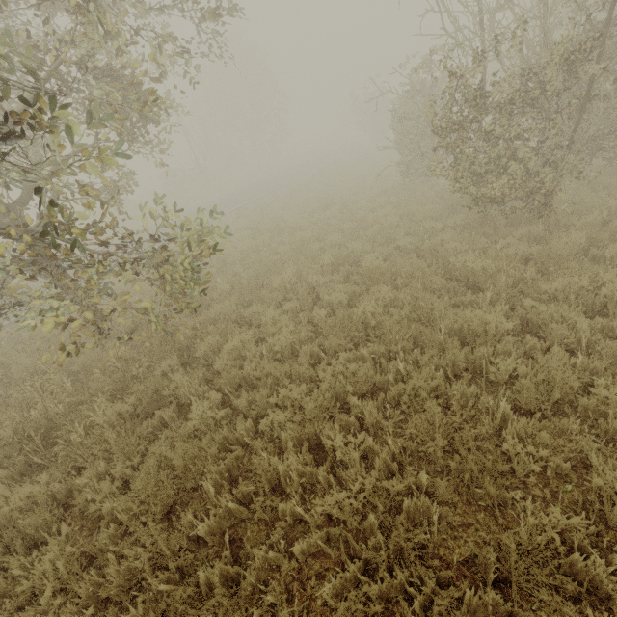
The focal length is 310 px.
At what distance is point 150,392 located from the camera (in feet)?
16.6

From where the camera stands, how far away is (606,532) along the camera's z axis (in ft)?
8.60

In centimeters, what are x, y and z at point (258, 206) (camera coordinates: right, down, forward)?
(-283, -580, 1758)

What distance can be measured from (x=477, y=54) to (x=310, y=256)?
18.2 ft

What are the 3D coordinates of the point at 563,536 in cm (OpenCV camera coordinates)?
(221, 197, 267)

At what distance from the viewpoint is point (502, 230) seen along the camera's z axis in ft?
23.7

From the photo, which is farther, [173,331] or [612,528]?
[173,331]

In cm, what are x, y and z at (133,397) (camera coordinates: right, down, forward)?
(-279, 142, 492)

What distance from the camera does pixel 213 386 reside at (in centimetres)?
507

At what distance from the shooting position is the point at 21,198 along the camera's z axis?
6398 millimetres

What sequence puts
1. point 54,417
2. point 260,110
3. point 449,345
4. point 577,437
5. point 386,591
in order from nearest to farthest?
1. point 386,591
2. point 577,437
3. point 449,345
4. point 54,417
5. point 260,110

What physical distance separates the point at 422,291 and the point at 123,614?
5.84m

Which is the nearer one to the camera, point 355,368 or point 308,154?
point 355,368

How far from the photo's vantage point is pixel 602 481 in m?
2.49

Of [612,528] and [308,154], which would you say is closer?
[612,528]

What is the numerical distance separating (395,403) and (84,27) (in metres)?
6.11

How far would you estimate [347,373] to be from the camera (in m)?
4.42

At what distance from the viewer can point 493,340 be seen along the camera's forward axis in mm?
4531

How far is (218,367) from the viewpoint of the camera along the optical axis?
5.49 m

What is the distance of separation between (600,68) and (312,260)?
6593mm

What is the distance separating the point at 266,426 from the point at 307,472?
993mm

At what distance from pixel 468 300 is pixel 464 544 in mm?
3865

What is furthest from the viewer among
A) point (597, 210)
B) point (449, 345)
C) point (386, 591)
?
point (597, 210)
